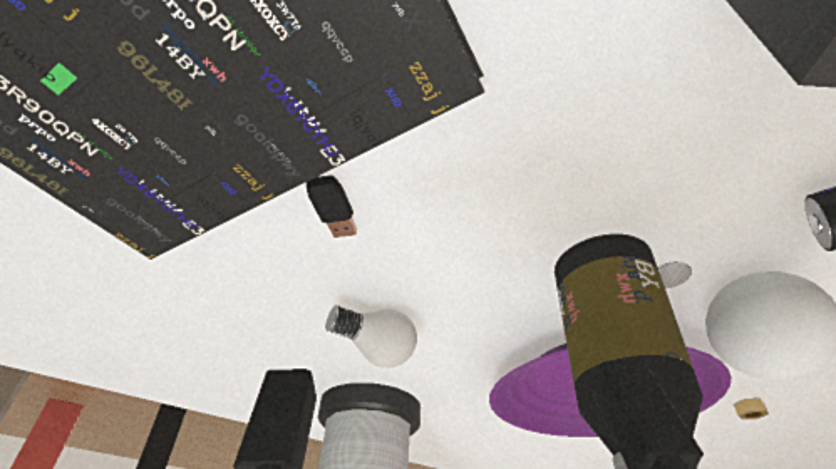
[request] Need the left-right offset of the coin wrt the fingertips.
1) right: 13 cm
2) left: 13 cm
[reply] 1
[request] Is the ball on the left or right of the gripper as seen in the photo?
1) left
2) right
[reply] 2
[request] aim check on the bottle, tolerance 4 cm
1) Yes
2) No
[reply] 2
[request] my fingertips and the book: how far apart?
1) 14 cm
2) 9 cm
3) 24 cm
[reply] 1
[request] Sideways move to line up with the bulb, please.
1) left: 3 cm
2) right: 3 cm
[reply] 1
[request] I wonder which is closer to the gripper fingertips, the plug or the spot at pixel (17,183).
1) the spot at pixel (17,183)
2) the plug
[reply] 2
[request] State the lateral offset of the spot at pixel (345,350) with respect to the gripper tips.
1) right: 5 cm
2) left: 5 cm
[reply] 2
